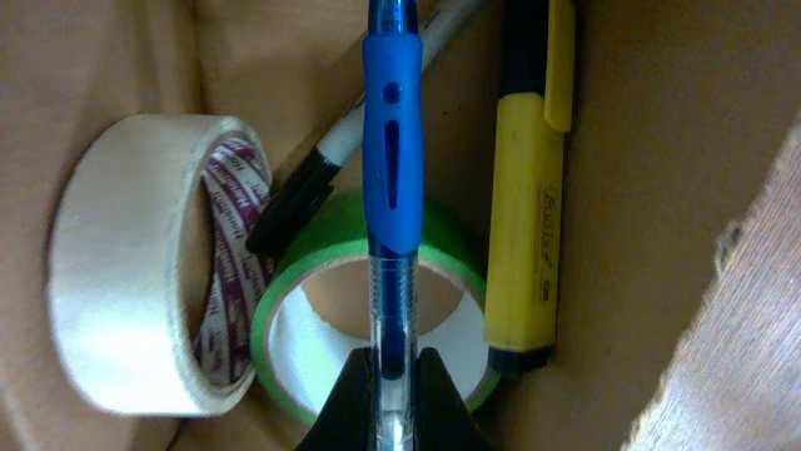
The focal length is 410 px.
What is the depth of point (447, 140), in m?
0.158
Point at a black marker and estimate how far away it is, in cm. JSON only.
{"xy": [301, 199], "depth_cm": 16.0}
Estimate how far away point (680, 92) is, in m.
0.079
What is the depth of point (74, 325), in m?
0.095
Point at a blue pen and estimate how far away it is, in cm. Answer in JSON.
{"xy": [391, 188], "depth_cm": 7.6}
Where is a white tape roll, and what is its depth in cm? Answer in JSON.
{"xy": [125, 276], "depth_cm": 9.4}
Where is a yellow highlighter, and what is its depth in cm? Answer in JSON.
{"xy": [526, 226], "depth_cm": 11.7}
